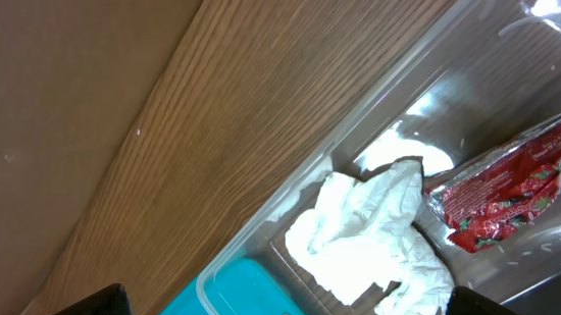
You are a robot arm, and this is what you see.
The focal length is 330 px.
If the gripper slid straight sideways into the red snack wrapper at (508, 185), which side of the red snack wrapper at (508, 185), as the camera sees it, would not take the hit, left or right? right
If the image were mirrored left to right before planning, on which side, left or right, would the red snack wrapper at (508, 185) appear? left
